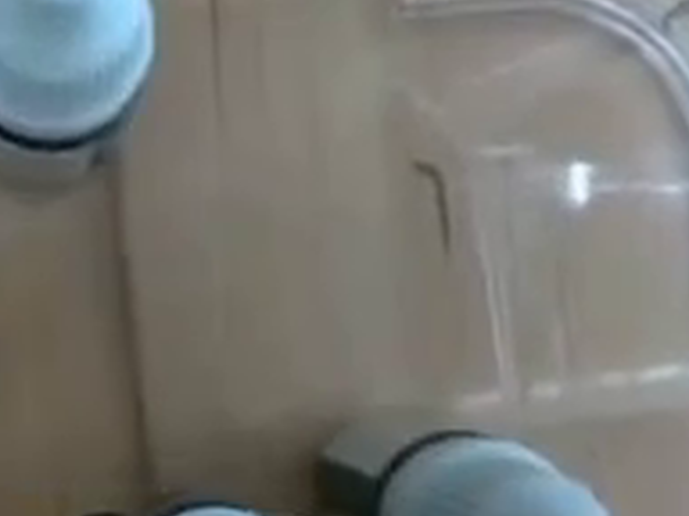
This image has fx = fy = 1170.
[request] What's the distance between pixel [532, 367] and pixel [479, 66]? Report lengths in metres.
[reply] approximately 0.038 metres
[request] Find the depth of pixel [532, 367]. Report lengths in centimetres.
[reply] approximately 15.2 centimetres
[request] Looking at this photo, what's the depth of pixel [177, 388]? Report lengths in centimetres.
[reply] approximately 13.9 centimetres
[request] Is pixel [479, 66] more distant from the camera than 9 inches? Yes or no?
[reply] no
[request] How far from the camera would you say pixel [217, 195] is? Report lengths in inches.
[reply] approximately 5.6 inches
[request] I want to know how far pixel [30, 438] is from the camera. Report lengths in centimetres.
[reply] approximately 13.3 centimetres
